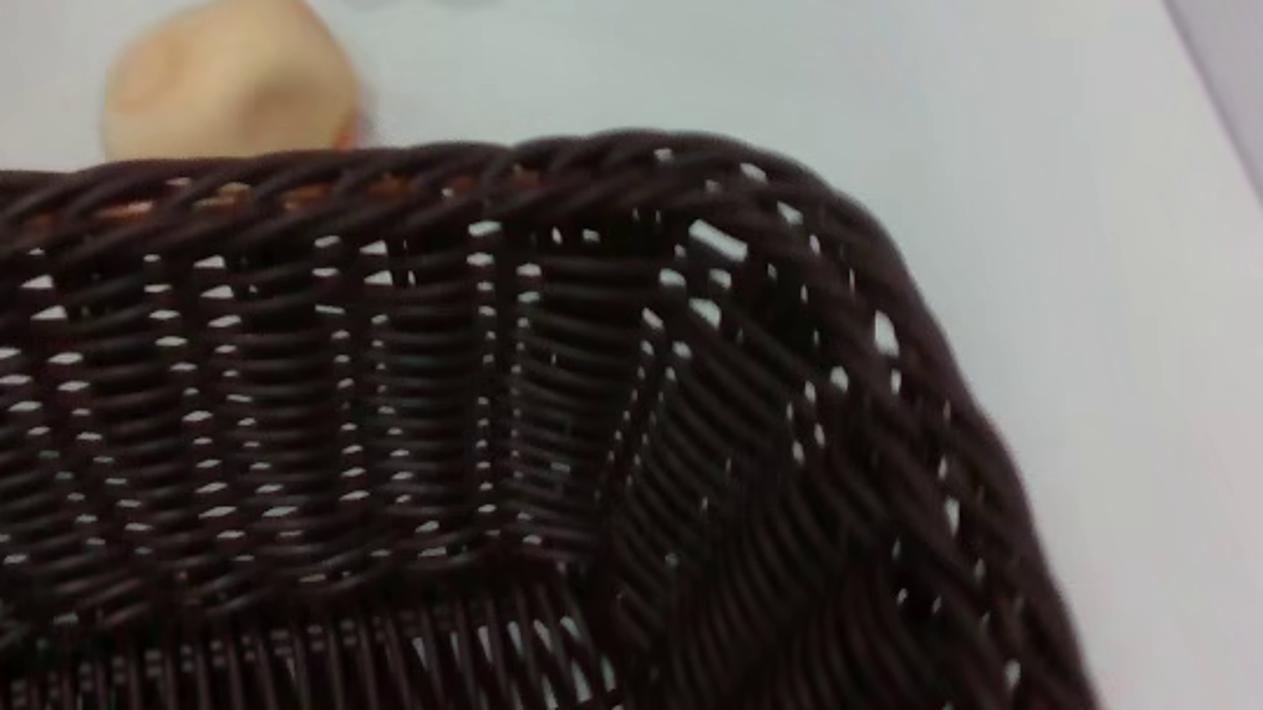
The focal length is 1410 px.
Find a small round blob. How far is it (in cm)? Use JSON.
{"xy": [243, 73], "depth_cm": 31.4}
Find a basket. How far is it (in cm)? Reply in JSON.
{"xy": [570, 458], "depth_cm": 26.8}
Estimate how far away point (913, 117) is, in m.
0.407
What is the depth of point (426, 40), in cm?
39.1
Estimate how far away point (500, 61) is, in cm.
39.1
